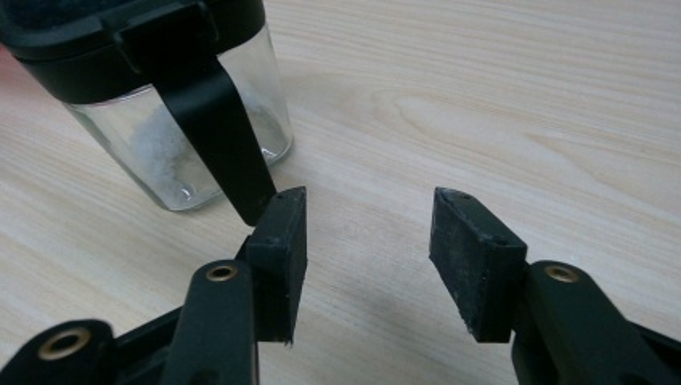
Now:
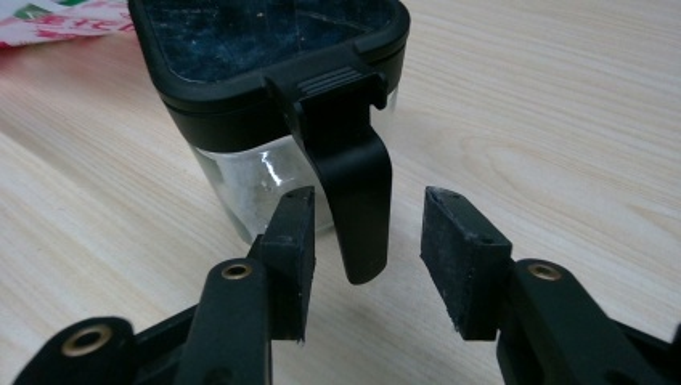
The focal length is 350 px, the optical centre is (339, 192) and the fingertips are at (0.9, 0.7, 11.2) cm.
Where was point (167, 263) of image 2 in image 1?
[88, 238]
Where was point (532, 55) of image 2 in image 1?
[443, 11]
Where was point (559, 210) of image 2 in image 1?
[462, 146]
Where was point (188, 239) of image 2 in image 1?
[108, 214]
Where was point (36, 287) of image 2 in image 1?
out of view
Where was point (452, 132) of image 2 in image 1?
[364, 88]
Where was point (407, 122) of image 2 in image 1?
[321, 85]
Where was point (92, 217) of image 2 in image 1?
[12, 205]
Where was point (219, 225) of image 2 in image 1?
[138, 197]
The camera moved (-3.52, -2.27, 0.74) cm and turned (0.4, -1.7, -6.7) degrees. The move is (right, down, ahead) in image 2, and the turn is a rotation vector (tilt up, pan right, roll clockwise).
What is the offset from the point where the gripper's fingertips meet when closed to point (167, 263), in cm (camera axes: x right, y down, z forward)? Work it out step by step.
In image 1: (88, 238)
Lens distortion: small
With the camera's turn undone = (88, 238) rotated by (-0.4, 1.7, 6.7) degrees = (100, 211)
Parallax in x = 100 − 167 = -67 px
Pixels from centre = 100 − 339 = -239 px
Depth = (focal length × move right − pixels from centre × move ahead) ÷ parallax = (350 × (-3.52) − (-239) × 0.74) ÷ (-67) = (-1232 − (-176.86)) ÷ (-67) = -1055.14 ÷ (-67) = 15.7 cm
Right of the camera = (x − centre x) × depth ÷ focal length = (167 − 339) × 15.7 ÷ 350 = -7.7 cm
Down from the camera = (y − centre y) × depth ÷ focal length = (263 − 192) × 15.7 ÷ 350 = 3.2 cm
Offset = (right, down, depth) − fingertips = (-7.7, 3.2, 15.7) − (0.9, 0.7, 11.2) = (-8.6, 2.5, 4.5) cm
Between the fingers? no
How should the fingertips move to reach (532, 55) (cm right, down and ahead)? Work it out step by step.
In image 1: (443, 11)
Lens distortion: small
With the camera's turn undone = (443, 11) rotated by (-0.4, 1.7, 6.7) degrees = (474, 26)
Parallax in x = 474 − 532 = -58 px
Pixels from centre = 474 − 339 = 135 px
Depth = (focal length × move right − pixels from centre × move ahead) ÷ parallax = (350 × (-3.52) − 135 × 0.74) ÷ (-58) = (-1232 − 99.9) ÷ (-58) = -1331.9 ÷ (-58) = 23.0 cm
Right of the camera = (x − centre x) × depth ÷ focal length = (532 − 339) × 23.0 ÷ 350 = 12.7 cm
Down from the camera = (y − centre y) × depth ÷ focal length = (55 − 192) × 23.0 ÷ 350 = -9.0 cm
Offset = (right, down, depth) − fingertips = (12.7, -9.0, 23.0) − (0.9, 0.7, 11.2) = (11.8, -9.7, 11.8) cm
Between the fingers? no
